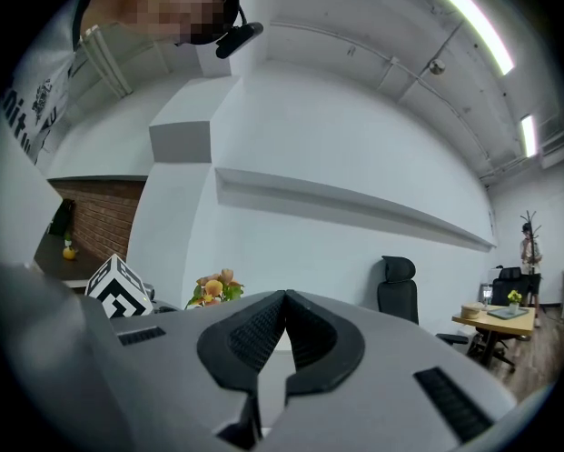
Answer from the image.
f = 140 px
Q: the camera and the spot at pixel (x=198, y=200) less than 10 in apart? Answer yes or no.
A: No
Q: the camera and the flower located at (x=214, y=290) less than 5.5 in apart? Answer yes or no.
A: No
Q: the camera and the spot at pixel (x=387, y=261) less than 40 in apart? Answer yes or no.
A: Yes
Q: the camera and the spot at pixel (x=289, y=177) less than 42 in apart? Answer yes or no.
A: Yes
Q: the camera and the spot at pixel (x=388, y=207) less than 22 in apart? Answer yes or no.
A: No
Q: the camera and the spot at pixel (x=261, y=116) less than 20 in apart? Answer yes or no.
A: No
